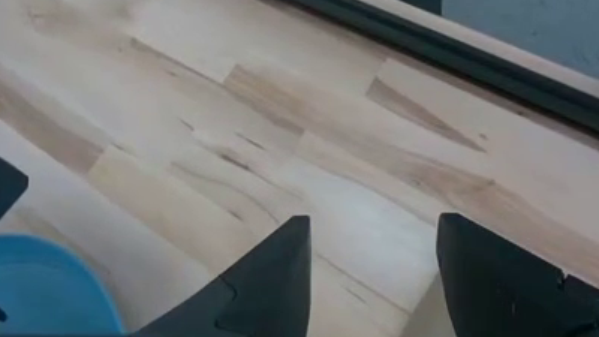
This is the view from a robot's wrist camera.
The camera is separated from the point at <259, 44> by 43.0 cm.
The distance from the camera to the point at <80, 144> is 43.9 cm.
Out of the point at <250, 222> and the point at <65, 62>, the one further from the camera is the point at <65, 62>.
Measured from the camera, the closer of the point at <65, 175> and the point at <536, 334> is the point at <536, 334>.
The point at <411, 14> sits 39.4 cm from the camera.
